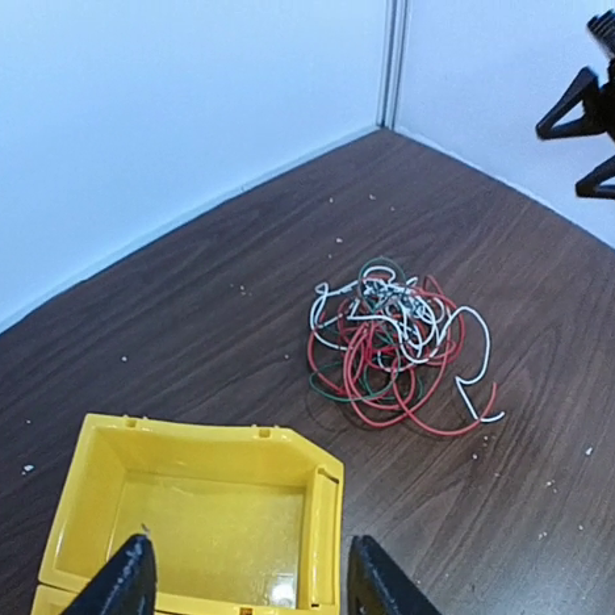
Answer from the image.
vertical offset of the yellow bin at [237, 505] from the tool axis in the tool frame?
6.5 in down

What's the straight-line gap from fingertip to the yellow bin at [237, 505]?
9.4 in

